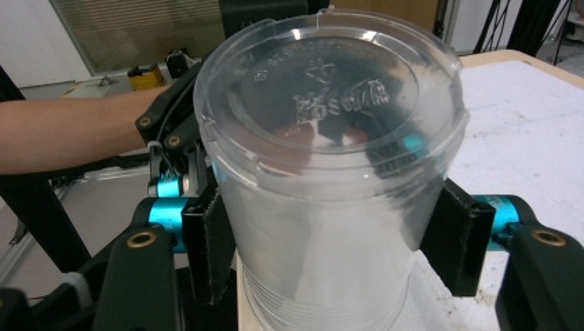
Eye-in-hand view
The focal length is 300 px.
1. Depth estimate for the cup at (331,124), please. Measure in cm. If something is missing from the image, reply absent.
Depth: 6.4 cm.
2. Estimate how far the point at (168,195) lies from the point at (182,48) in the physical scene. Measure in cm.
My estimate is 251.8 cm.
